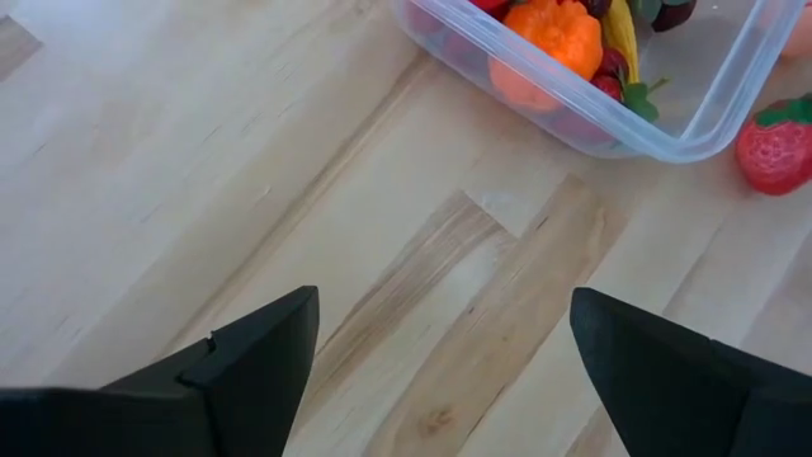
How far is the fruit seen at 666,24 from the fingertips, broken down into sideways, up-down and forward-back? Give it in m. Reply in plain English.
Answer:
The move that takes the tool tip to the fruit seen at 666,24, in its own frame, is 0.13 m to the right, 0.09 m up and 0.16 m forward.
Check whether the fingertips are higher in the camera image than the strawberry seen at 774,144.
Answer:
No.
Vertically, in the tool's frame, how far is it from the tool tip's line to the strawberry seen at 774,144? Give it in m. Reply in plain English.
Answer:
Relative to where the jaws point in the wrist view, the strawberry seen at 774,144 is 0.03 m up.
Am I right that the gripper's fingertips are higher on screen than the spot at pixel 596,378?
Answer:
Yes.
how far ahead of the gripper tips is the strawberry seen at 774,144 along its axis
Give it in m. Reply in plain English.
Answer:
The strawberry seen at 774,144 lies ahead of the gripper tips, along the gripper axis, by 0.12 m.
